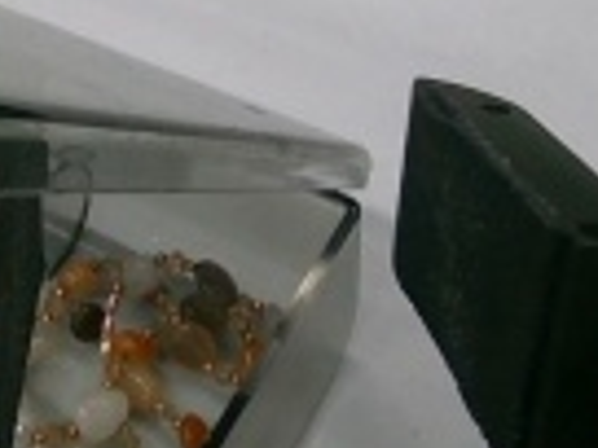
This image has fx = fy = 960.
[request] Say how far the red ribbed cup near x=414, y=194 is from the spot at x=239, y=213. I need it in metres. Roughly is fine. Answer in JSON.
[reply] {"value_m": null}
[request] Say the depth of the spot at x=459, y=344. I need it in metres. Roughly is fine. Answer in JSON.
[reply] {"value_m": 0.09}
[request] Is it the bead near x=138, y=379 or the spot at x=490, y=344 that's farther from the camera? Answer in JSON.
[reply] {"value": "bead near x=138, y=379"}
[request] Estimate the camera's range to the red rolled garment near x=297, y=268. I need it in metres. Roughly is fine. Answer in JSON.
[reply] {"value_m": null}
